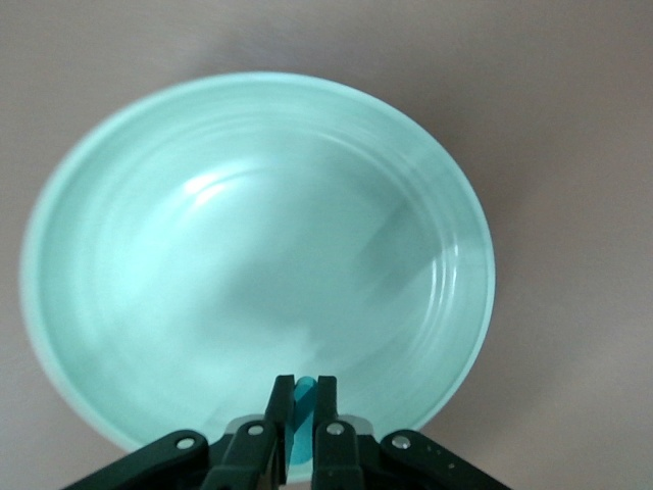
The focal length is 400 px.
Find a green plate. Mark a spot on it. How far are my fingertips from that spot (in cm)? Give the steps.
Where the fingertips would meet: at (304, 399), depth ≈ 16.4 cm
Green plate: at (134, 184), depth ≈ 16.1 cm
Forward = object depth − fingertip depth = 16.1 − 16.4 = -0.3 cm
Right of the fingertips ≈ -7.0 cm
Down from the fingertips ≈ -8.9 cm
Total distance = √(forward² + right² + down²) = √((-0.3)² + (-7.0)² + (-8.9)²) = 11.3 cm
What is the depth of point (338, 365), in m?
0.21
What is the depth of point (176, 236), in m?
0.18
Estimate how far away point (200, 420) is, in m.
0.20
